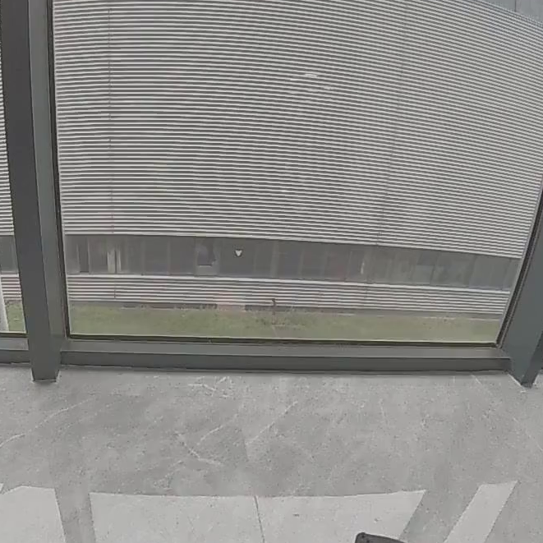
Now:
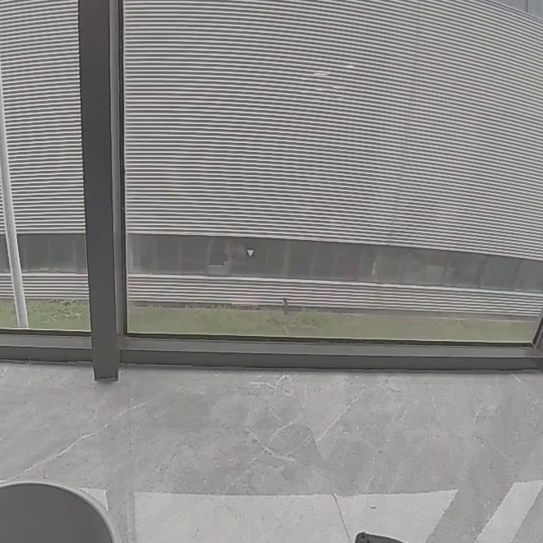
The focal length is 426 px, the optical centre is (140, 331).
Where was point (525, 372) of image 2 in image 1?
[486, 373]
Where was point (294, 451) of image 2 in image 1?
[222, 454]
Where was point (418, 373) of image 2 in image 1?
[369, 374]
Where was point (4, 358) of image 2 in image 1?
out of view
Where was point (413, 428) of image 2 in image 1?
[354, 431]
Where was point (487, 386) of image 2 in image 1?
[444, 388]
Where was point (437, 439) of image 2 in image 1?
[379, 444]
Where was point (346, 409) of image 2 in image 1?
[284, 411]
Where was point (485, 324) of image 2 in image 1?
[444, 324]
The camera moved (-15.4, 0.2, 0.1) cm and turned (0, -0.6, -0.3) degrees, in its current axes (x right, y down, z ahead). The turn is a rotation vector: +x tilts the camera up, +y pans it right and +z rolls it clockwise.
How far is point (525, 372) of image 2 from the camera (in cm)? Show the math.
In image 1: (486, 373)
Lens distortion: too large to triangulate
Estimated depth ≈ 111.6 cm
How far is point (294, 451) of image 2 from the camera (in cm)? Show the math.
In image 1: (222, 454)
Lens distortion: too large to triangulate
Estimated depth ≈ 88.8 cm
